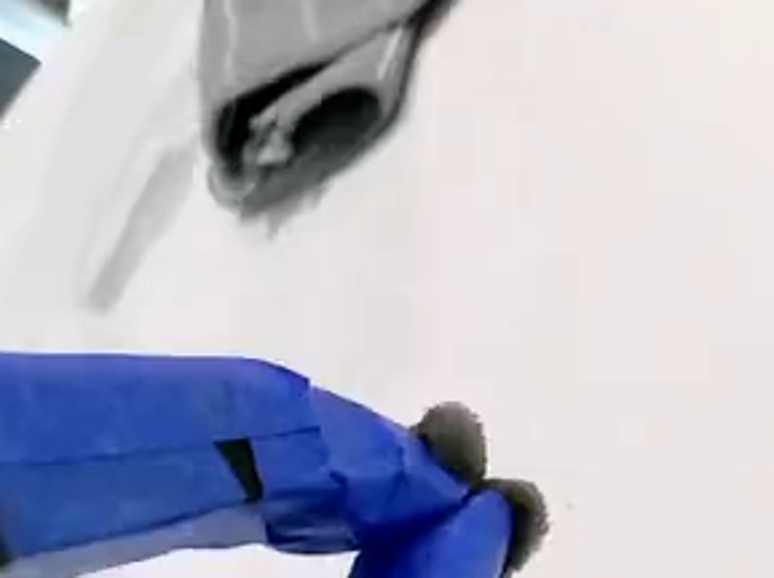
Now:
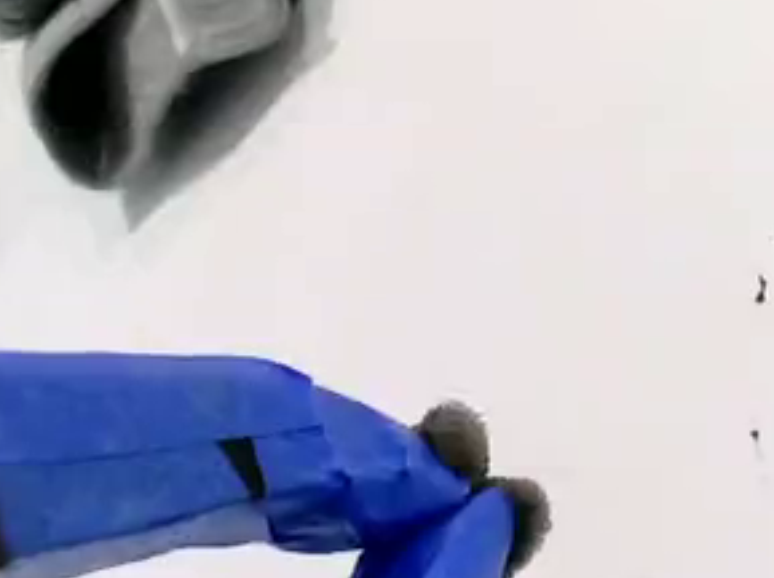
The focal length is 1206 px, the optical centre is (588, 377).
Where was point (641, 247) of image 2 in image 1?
[752, 357]
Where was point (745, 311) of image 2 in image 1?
out of view
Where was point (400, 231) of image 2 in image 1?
[518, 342]
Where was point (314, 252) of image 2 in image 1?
[435, 362]
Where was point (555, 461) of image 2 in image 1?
[672, 557]
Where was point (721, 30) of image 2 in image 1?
out of view
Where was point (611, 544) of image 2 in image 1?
out of view
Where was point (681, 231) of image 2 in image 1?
out of view
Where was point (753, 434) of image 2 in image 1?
out of view
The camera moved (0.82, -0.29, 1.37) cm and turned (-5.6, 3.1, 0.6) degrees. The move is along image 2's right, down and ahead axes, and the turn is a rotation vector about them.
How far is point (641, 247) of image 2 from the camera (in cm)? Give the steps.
Match in image 1: (752, 357)
Lens distortion: small
Without the rotation = (752, 357) rotated by (5.6, -3.1, -0.6) degrees = (686, 238)
Disparity in x = 686 − 641 = 45 px
Pixels from centre = 686 − 588 = 98 px
Depth = (focal length × move right − pixels from centre × move ahead) ÷ disparity = (1206 × 0.82 − 98 × 1.37) ÷ 45 = (988.92 − 134.26) ÷ 45 = 854.66 ÷ 45 = 19.0 cm
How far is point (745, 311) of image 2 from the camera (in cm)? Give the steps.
Match in image 1: out of view, so can't triangulate
Depth by eye ≈ 17.2 cm
